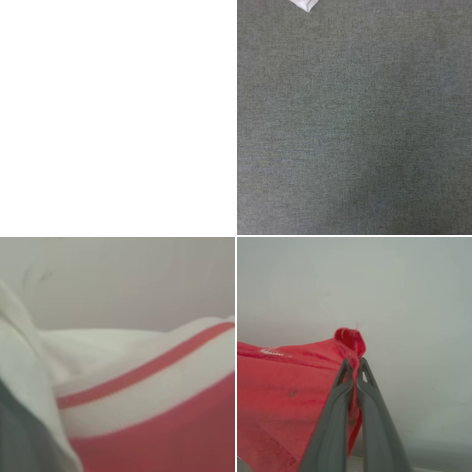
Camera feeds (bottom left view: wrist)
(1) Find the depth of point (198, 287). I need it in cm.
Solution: 27.8cm
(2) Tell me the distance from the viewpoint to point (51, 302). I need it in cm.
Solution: 24.7cm
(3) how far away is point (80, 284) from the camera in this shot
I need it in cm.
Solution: 24.9cm
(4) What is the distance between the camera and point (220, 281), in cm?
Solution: 28.1cm
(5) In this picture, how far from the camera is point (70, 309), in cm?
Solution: 25.5cm
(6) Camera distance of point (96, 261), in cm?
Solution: 24.4cm
